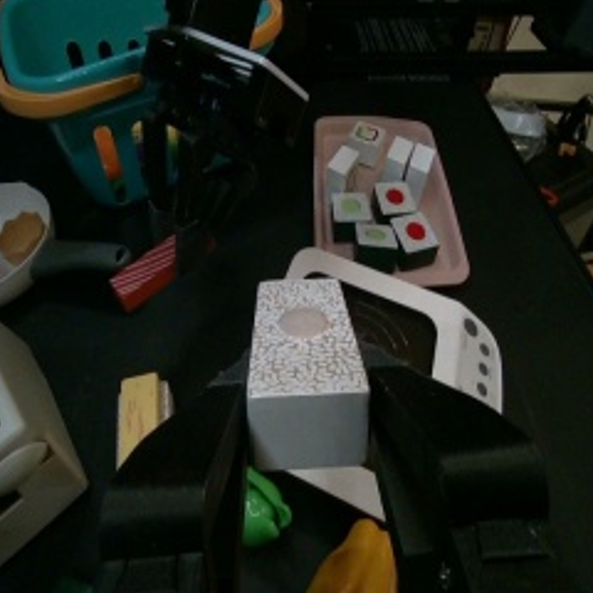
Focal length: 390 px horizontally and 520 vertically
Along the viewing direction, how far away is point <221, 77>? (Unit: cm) 22.6
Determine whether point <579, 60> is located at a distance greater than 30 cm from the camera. Yes
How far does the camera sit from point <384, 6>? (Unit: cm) 66.3
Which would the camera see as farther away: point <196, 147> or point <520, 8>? point <520, 8>
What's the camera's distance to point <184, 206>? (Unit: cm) 25.6
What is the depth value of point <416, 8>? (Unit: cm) 67.3
